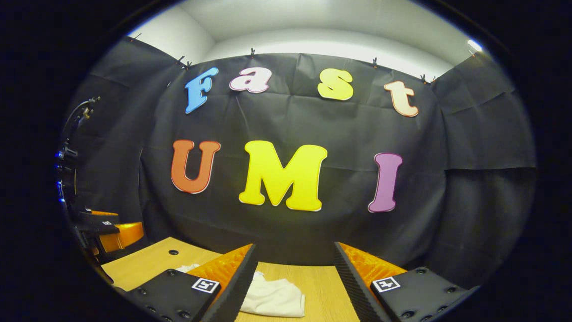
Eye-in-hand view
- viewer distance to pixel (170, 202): 65.5 centimeters.
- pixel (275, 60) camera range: 71.8 centimeters.
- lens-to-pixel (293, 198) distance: 63.7 centimeters.
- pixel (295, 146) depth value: 66.8 centimeters.
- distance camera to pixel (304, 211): 62.8 centimeters.
